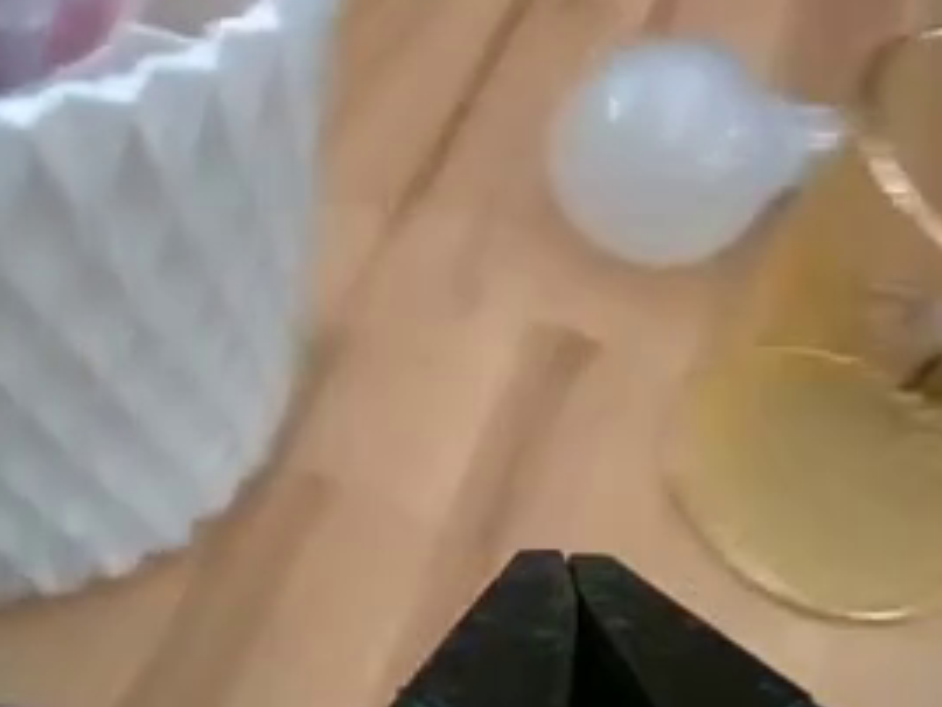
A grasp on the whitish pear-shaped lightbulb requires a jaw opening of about 61 mm.
